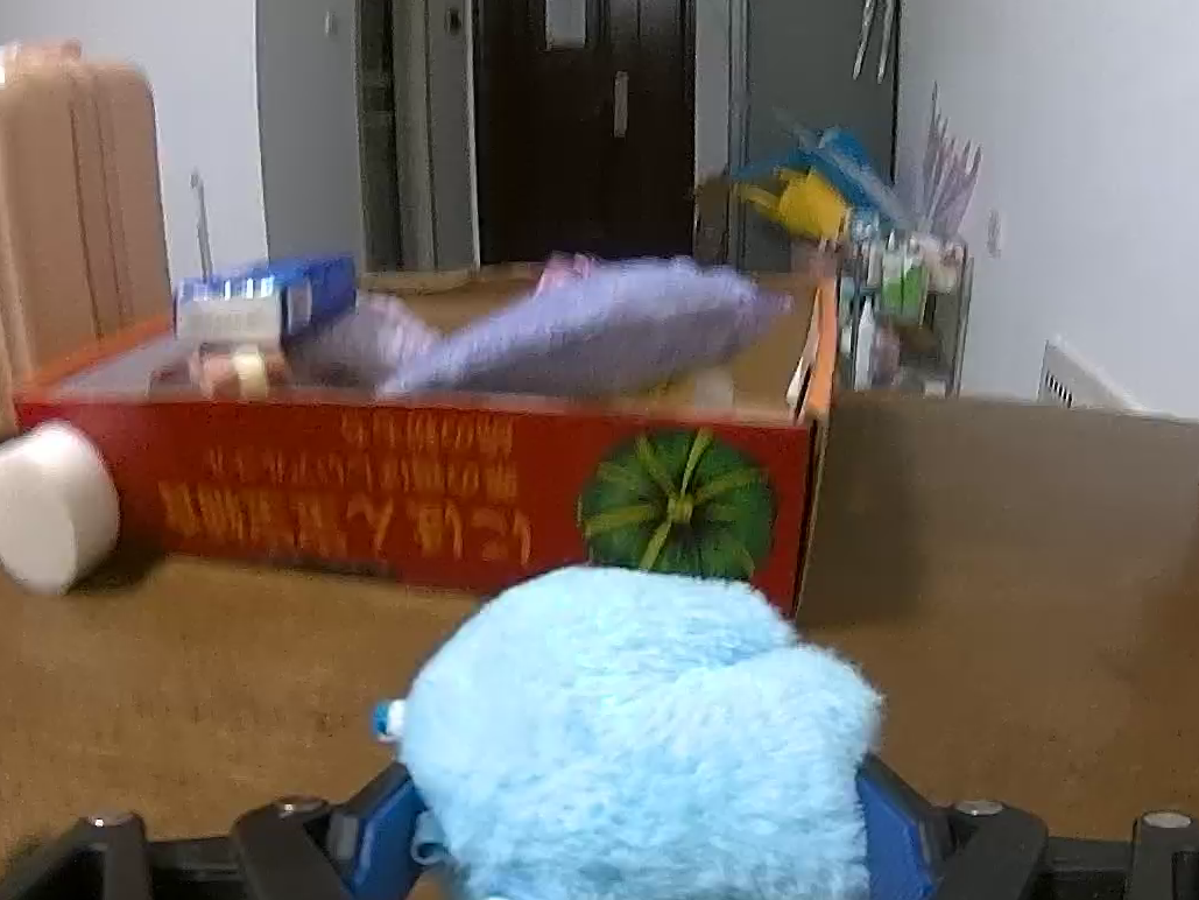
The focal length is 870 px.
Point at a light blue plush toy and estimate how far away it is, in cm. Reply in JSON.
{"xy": [635, 757], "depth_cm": 11.7}
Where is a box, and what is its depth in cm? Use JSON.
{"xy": [473, 493], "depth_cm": 26.8}
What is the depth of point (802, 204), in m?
2.346
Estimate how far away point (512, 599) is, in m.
0.143
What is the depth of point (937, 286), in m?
1.771
